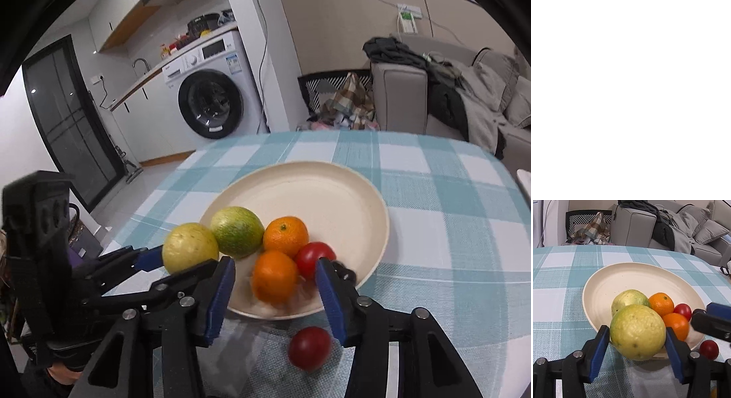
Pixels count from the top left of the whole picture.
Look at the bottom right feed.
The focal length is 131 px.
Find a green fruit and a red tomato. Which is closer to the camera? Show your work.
Green fruit: pixel (629, 298), depth ~ 14.4 cm
Red tomato: pixel (682, 311), depth ~ 17.9 cm
Depths: 14.4 < 17.9
Answer: green fruit
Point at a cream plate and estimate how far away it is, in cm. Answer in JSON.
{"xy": [640, 266], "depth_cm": 26.5}
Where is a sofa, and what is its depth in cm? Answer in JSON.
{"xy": [636, 226], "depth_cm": 78.0}
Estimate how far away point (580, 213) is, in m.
1.128
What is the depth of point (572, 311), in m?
0.174
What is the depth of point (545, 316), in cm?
15.4
